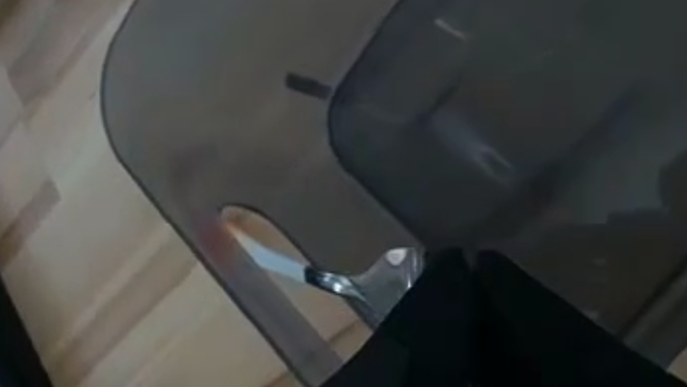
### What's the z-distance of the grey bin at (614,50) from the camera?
About 17.6 centimeters

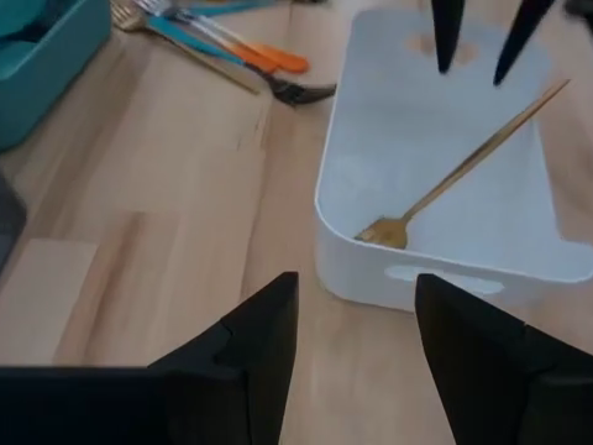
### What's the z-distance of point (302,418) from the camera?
About 21.3 centimeters

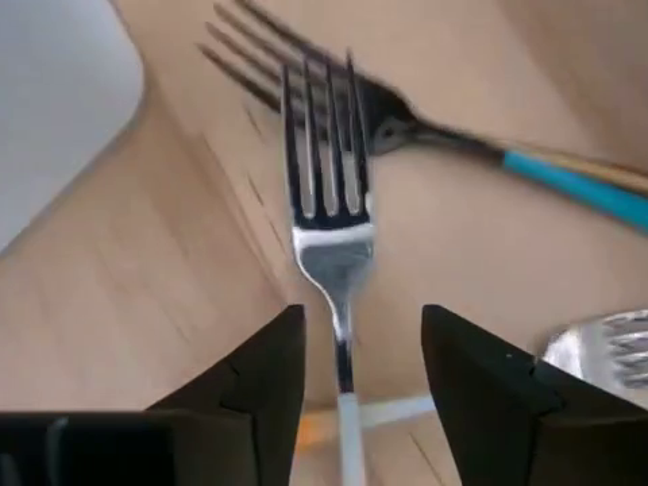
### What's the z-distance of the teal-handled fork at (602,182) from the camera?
About 13.2 centimeters

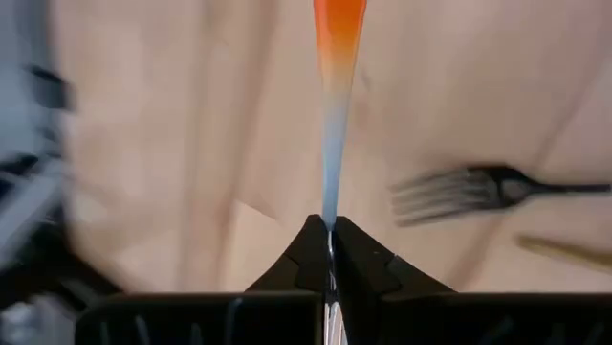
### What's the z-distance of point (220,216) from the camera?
About 21.2 centimeters

